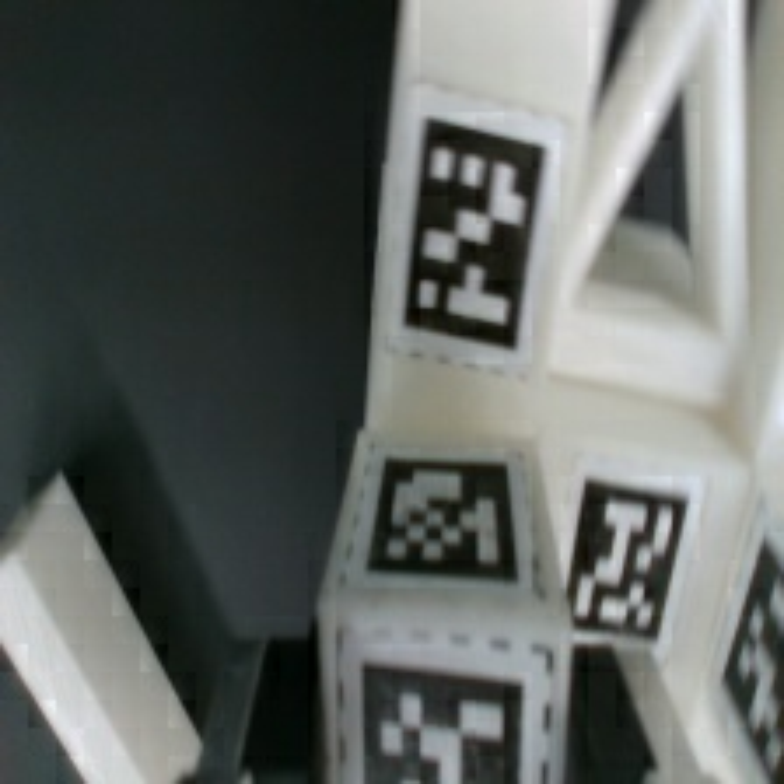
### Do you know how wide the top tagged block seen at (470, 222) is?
Just about 3.6 centimetres.

